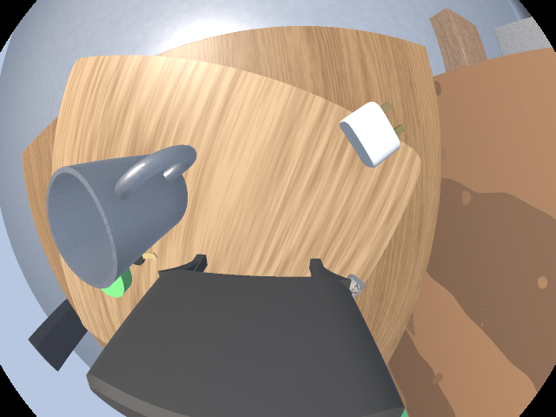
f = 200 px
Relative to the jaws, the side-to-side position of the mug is 6 centimeters to the left.
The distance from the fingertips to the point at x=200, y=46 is 19 centimeters.
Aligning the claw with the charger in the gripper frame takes 8 centimeters to the right and 9 centimeters up.
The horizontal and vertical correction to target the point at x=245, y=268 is 2 centimeters to the left and 3 centimeters down.
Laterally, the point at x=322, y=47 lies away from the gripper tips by 5 centimeters to the right.
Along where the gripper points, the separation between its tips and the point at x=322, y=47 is 4 centimeters.
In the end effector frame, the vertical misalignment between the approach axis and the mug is 5 centimeters up.
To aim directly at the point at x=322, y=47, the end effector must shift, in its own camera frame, up.
